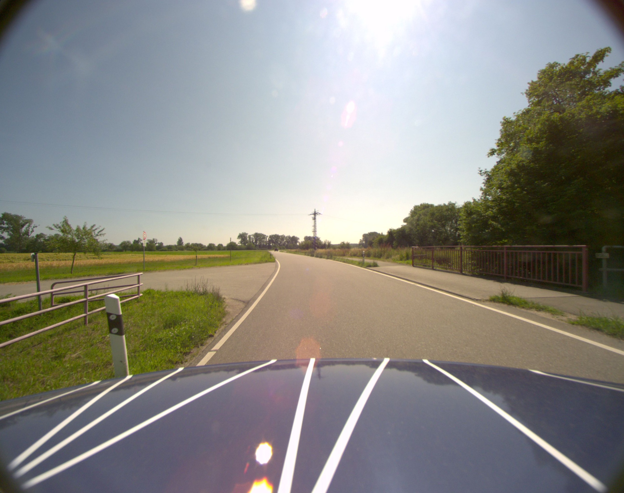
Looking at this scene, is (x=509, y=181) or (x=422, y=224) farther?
(x=422, y=224)

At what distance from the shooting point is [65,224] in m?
16.7

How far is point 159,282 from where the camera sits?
11518mm

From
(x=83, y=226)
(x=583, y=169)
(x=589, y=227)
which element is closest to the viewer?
(x=589, y=227)

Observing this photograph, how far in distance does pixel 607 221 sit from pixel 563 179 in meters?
1.77

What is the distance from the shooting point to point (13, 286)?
35.4 ft

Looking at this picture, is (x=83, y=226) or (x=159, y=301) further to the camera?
(x=83, y=226)

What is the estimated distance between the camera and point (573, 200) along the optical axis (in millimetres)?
7464

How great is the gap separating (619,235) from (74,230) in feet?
99.5

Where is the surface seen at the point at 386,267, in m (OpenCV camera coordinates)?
(4.98, 1.24, 14.94)

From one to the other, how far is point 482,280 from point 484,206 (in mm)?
3326

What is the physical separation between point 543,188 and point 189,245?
28.5 m

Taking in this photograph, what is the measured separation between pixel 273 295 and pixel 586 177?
11.6 meters

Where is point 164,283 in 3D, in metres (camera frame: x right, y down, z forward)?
(-7.43, 1.74, 10.95)

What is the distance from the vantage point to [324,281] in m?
10.2

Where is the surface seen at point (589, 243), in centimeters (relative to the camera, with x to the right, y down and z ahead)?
(942, -19, 747)

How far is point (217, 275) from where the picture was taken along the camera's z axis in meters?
13.8

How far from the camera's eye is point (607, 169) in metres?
6.92

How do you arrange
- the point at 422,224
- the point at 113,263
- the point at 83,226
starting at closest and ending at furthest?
the point at 83,226, the point at 113,263, the point at 422,224

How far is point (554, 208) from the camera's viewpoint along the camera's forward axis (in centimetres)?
722

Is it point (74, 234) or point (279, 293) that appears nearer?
point (279, 293)

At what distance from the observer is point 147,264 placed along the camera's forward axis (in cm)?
3006

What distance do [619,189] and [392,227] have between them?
70.7m
